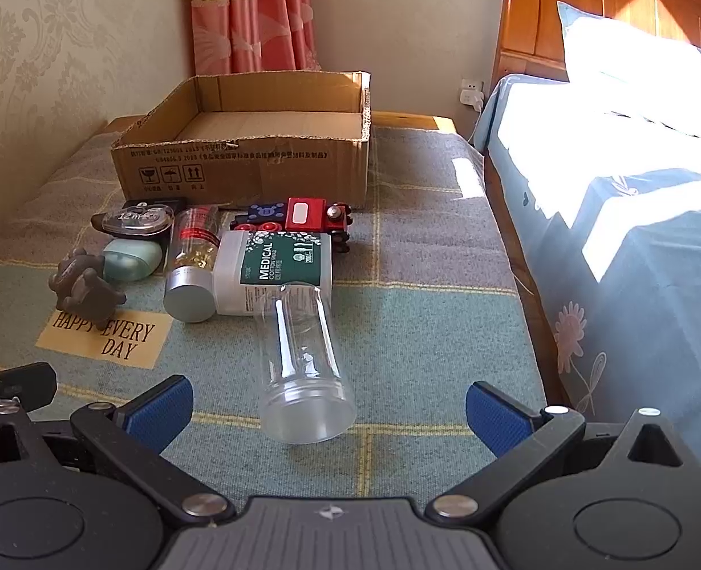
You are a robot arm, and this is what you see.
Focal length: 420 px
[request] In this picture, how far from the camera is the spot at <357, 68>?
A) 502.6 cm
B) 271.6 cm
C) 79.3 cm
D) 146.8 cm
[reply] D) 146.8 cm
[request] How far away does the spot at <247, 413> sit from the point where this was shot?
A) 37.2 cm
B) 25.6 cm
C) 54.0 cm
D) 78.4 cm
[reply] B) 25.6 cm
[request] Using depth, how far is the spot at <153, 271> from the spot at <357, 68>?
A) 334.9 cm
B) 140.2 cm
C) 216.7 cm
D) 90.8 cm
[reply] B) 140.2 cm
